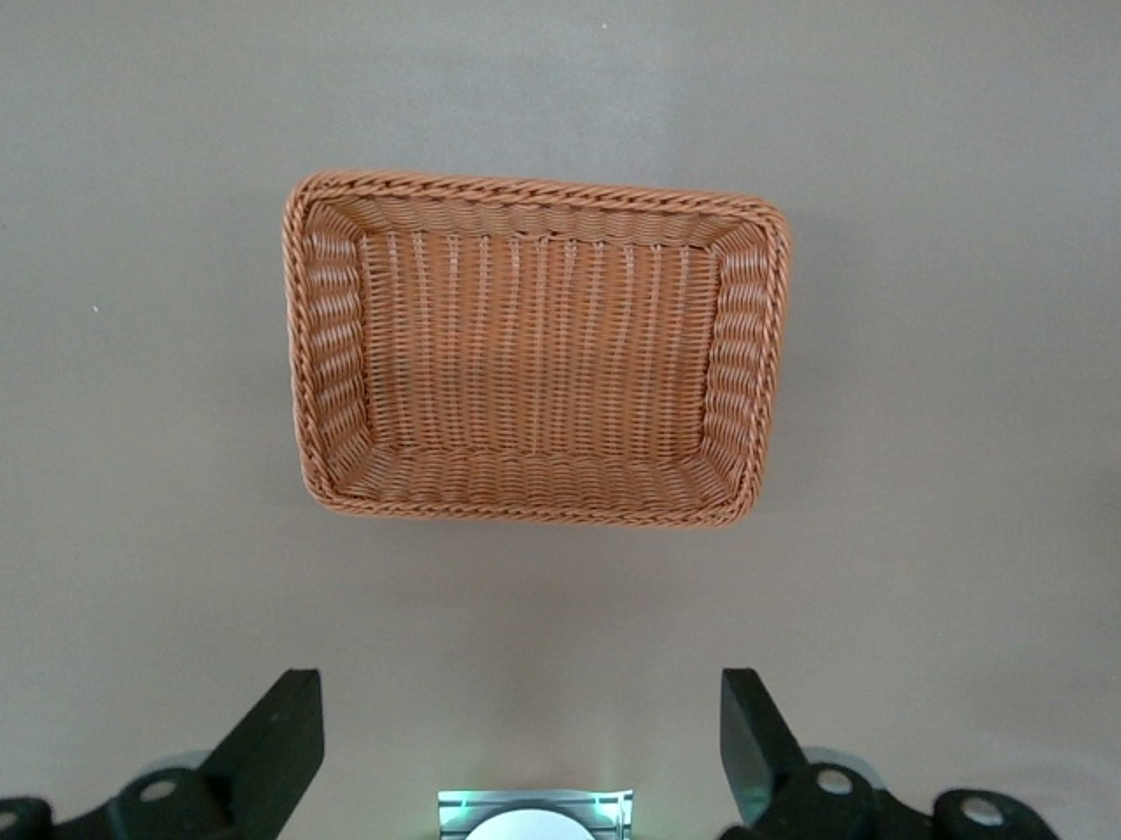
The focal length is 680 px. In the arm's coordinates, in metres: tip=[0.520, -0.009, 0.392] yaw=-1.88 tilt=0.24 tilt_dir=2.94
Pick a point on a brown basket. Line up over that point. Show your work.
Brown basket: at (519, 349)
Where the gripper would land: (539, 347)
Gap right in the picture ≈ -0.016 m
Gap up in the picture ≈ -0.001 m
Picture right, in the arm's axes = (cos(yaw), sin(yaw)) = (cos(-1.88), sin(-1.88)) = (-0.304, -0.953)
Picture up, in the arm's axes = (-sin(yaw), cos(yaw)) = (0.953, -0.304)
Move = gap right × picture right + gap up × picture up = -0.016 × (-0.304, -0.953) + (-0.001) × (0.953, -0.304) = (0.004, 0.016) m
New position = tip + move = (0.520, -0.009) + (0.004, 0.016) = (0.524, 0.007) m
Distance to move = √(0.004² + 0.016²) = 0.016 m
Lined up to begin with (within 0.02 m)? 0.016 < 0.02, so yes
